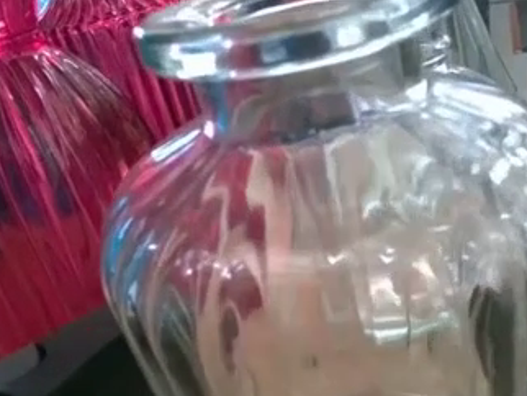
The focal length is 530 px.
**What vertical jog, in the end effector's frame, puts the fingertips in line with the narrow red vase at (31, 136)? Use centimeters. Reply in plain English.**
The up/down move of the end effector in its own frame that lines it up with the narrow red vase at (31, 136) is 2.8 cm up.

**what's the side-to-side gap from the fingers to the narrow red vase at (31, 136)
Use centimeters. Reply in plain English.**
The arm's lateral step to align the jaws with the narrow red vase at (31, 136) is 7.2 cm to the left.

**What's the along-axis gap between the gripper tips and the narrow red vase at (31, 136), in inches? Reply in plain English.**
Depth-wise, along the approach, the narrow red vase at (31, 136) lies in front of the fingers by 0.8 in.

